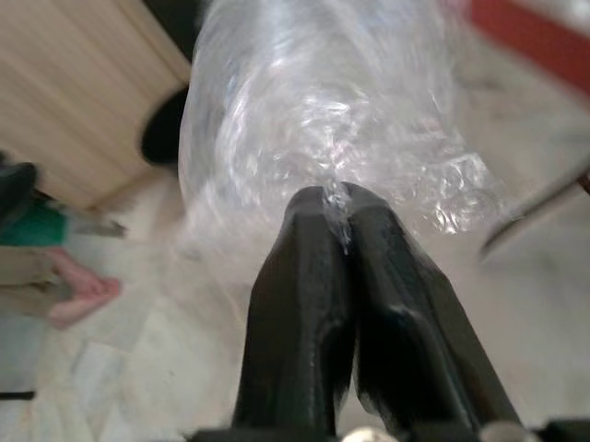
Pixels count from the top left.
(1) Is it the spot at (x=340, y=118) or the spot at (x=559, y=157) that's closer to the camera?
Solution: That's the spot at (x=340, y=118).
(2) Is it the spot at (x=575, y=247) or the spot at (x=370, y=186) that's closer to the camera?
Solution: That's the spot at (x=370, y=186).
(3) Is it the spot at (x=307, y=113) or the spot at (x=53, y=115) that's closer to the camera?
Solution: That's the spot at (x=307, y=113).
(4) How far from the camera would you say the spot at (x=166, y=343) is?
Solution: I'd say 39 in.
